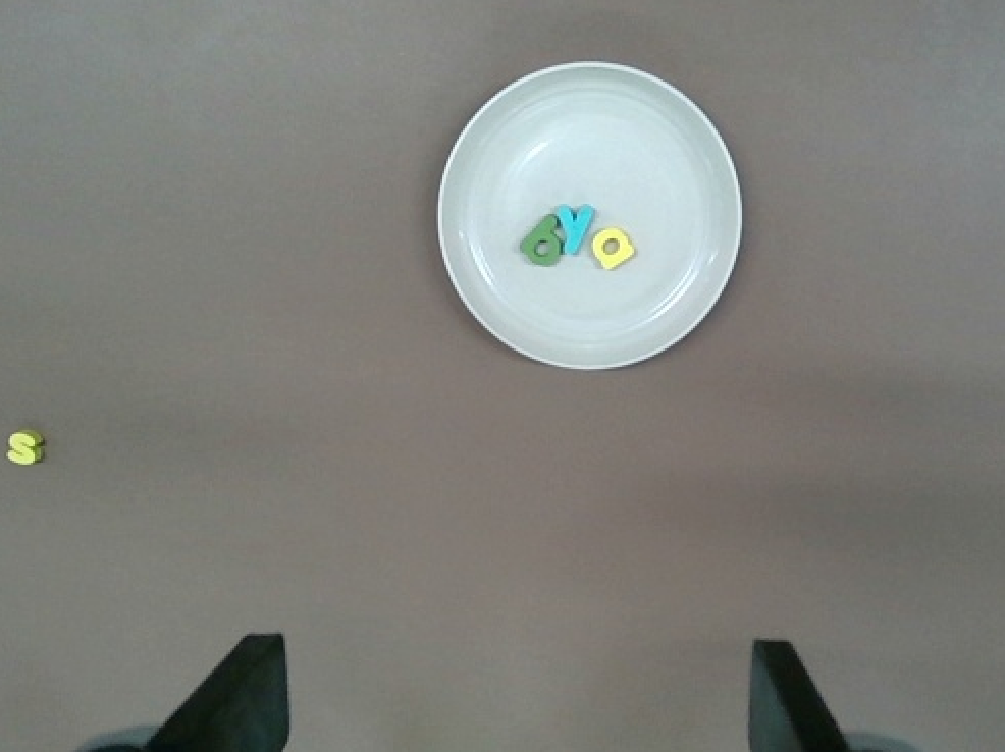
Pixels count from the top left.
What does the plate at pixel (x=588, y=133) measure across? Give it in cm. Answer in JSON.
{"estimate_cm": 19.7}
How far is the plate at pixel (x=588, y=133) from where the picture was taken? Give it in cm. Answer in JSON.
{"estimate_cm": 52.1}
